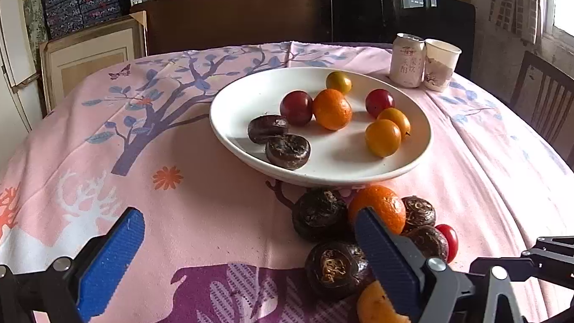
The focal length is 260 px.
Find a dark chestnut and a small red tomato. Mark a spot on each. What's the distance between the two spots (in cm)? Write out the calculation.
Dark chestnut: pixel (263, 127), depth ≈ 24.6 cm
Small red tomato: pixel (380, 99), depth ≈ 28.6 cm
Gap across the image ≈ 15.2 cm
Depth gap = 28.6 − 24.6 = 4.0 cm
Distance = √(gap across the image² + depth gap²) = √(15.2² + 4.0²) = 15.7 cm
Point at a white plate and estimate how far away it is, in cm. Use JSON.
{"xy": [340, 160], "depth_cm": 24.4}
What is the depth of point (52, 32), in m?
1.085
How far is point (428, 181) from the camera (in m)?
0.215
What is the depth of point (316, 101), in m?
0.276
